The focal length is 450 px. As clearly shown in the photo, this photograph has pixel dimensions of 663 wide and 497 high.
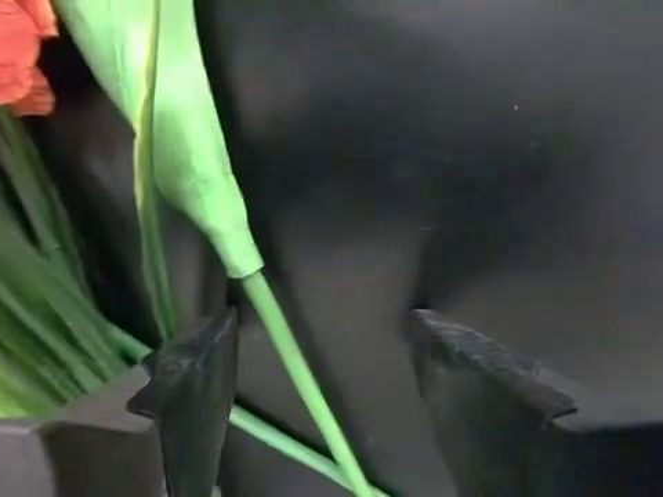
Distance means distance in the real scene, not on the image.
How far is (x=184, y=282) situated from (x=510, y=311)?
0.082 m

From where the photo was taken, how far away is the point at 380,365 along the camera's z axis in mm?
117

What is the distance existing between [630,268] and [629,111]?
0.035 meters

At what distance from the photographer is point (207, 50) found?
8.6 cm

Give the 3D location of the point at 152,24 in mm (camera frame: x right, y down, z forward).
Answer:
(-32, -41, 78)

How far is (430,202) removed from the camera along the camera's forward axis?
9.8cm

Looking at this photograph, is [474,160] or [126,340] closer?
[474,160]

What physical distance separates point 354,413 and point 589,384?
0.060 meters

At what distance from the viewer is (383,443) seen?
128mm

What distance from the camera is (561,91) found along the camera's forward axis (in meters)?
0.089

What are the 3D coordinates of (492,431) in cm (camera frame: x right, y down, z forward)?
(2.5, 2.9, 7.2)

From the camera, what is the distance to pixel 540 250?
103 mm

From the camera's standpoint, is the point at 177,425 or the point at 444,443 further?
the point at 444,443

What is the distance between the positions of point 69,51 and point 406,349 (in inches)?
4.16

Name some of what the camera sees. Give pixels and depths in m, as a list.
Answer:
- green stem (294, 373): 0.116 m

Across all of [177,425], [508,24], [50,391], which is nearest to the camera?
[177,425]

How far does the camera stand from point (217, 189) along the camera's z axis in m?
0.094

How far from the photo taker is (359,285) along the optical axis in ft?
0.352
